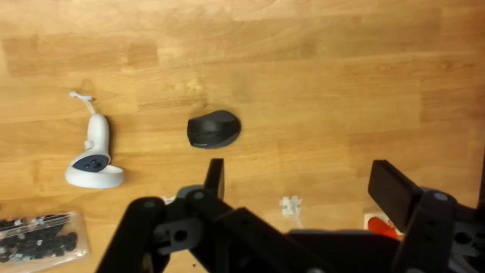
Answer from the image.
<question>Do you know how wide the mouse is?</question>
<answer>0.065 m</answer>
<question>how long is the mouse</question>
<answer>0.102 m</answer>
